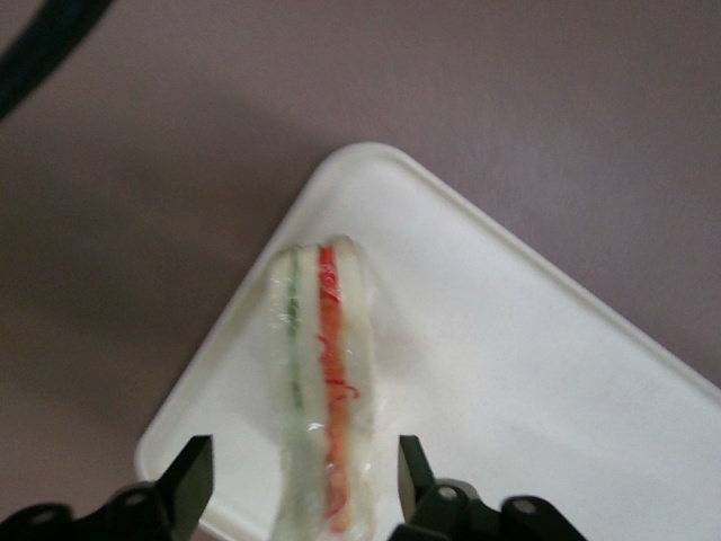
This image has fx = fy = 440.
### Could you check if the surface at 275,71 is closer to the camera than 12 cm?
No.

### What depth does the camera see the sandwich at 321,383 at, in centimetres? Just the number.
20.9

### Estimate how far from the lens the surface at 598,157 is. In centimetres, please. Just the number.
23.0

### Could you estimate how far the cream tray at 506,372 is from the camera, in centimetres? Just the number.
25.8

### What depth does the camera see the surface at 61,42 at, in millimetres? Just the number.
236

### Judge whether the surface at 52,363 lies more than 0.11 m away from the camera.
Yes.

